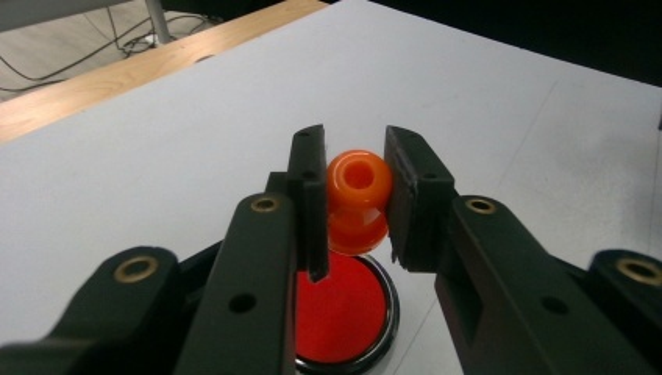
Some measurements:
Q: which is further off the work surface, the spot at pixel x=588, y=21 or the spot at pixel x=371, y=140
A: spot at pixel x=588, y=21
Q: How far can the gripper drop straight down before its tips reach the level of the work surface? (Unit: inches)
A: 3.5
